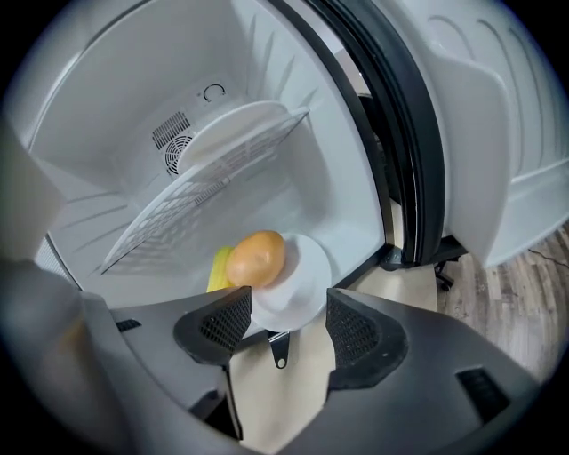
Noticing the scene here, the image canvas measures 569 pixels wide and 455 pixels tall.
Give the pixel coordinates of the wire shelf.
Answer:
(203,180)

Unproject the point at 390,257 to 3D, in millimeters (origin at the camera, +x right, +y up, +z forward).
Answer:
(140, -44, 150)

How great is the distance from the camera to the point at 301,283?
0.489ft

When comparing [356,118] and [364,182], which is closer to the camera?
[356,118]

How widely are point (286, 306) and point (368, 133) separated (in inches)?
7.37

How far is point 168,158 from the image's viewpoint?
0.205 meters

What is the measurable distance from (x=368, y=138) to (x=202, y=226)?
1.058 ft

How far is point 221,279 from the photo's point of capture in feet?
0.576

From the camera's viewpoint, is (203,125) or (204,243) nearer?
(203,125)

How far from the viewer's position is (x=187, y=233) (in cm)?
26.4

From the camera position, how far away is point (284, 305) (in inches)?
5.35

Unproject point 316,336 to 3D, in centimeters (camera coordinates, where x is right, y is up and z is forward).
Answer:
(3.7, -13.9, 13.6)

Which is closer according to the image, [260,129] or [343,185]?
[260,129]

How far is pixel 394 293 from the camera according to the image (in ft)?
0.427

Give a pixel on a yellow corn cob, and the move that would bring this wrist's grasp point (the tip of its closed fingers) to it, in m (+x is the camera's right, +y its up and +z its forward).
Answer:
(218, 267), offset (-0.102, -0.016, 0.089)

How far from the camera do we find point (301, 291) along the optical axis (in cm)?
14.0

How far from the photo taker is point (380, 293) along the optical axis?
0.141 m

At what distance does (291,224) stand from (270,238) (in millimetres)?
157

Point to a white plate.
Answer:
[298, 289]

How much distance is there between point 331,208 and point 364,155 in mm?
109

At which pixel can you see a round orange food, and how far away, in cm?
[256,259], 14.4 cm
